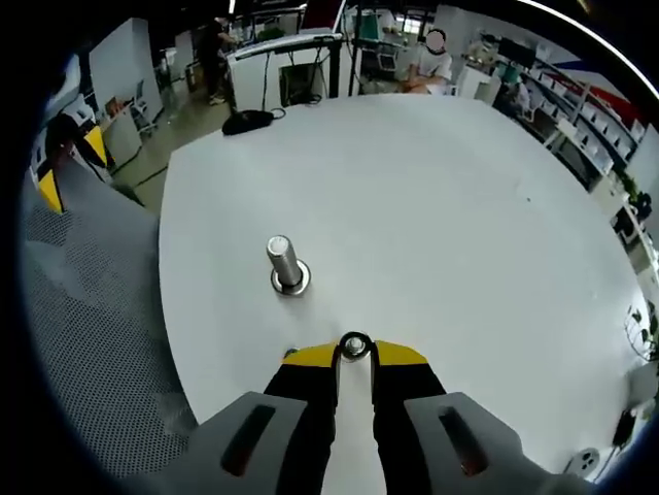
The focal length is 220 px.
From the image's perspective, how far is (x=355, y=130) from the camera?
0.380m

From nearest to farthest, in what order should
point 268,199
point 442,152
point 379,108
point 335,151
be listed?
1. point 268,199
2. point 335,151
3. point 442,152
4. point 379,108

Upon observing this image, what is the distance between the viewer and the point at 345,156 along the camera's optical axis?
32.6 cm

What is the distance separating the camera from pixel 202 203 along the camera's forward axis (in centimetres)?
26.1

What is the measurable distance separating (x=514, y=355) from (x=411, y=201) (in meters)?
0.237

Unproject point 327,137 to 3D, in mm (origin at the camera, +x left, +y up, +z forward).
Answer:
(32, 199, 357)

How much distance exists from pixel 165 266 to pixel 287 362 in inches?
9.36

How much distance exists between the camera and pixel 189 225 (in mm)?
240

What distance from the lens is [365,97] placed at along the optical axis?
504 mm

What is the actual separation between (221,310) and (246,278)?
43 mm

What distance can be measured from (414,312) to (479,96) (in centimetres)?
435.0

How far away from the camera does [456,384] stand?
15.8cm

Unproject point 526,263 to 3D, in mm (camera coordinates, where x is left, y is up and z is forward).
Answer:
(-263, -23, 235)

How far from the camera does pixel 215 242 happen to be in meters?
0.228

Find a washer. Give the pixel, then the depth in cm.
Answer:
(354, 345), 12.6 cm

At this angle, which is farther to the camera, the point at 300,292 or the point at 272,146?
the point at 272,146

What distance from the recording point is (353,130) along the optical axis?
379 mm

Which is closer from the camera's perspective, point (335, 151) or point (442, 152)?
point (335, 151)
